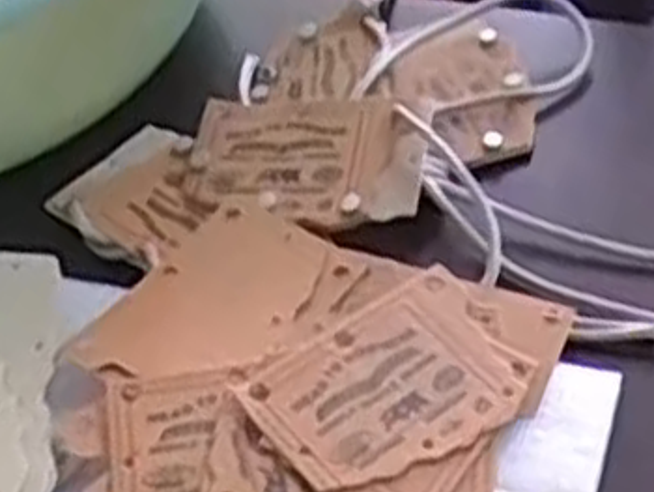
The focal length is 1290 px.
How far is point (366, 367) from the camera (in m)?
0.38
